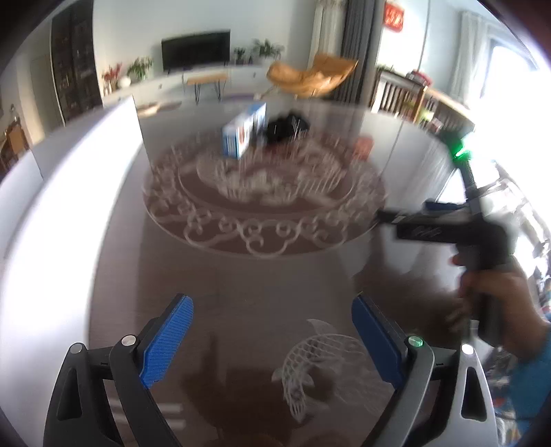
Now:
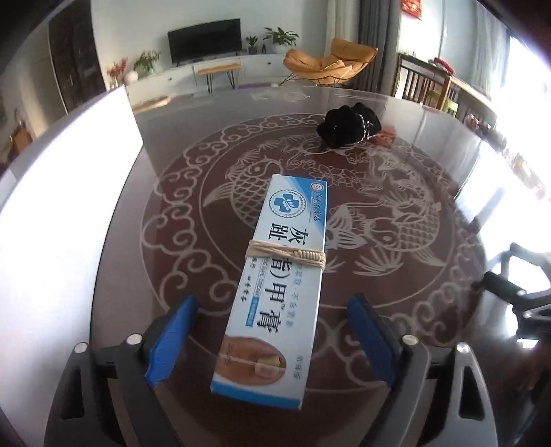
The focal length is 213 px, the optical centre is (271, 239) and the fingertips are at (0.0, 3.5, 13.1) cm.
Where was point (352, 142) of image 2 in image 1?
[288, 140]
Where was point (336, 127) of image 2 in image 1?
[276, 127]
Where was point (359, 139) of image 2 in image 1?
[292, 137]
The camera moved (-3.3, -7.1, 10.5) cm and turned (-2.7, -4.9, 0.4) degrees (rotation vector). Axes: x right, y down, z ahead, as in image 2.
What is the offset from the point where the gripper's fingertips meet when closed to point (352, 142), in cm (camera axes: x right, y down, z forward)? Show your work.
Same point in image 1: (288, 140)
Lens distortion: too large to triangulate
Estimated depth ≈ 20.4 cm
Right of the camera ≈ 9.0 cm
Down from the camera ≈ -10.7 cm
Offset = (right, down, depth) − fingertips = (9.0, -10.7, 20.4) − (0.0, 3.5, 13.1) = (9.0, -14.2, 7.3) cm
Between the fingers? no
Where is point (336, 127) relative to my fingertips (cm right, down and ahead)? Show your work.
Same point in image 1: (276, 127)
Lens distortion: too large to triangulate
Estimated depth ≈ 19.2 cm
Right of the camera ≈ 6.8 cm
Down from the camera ≈ -11.7 cm
Offset = (right, down, depth) − fingertips = (6.8, -11.7, 19.2) − (0.0, 3.5, 13.1) = (6.8, -15.2, 6.1) cm
Between the fingers? no
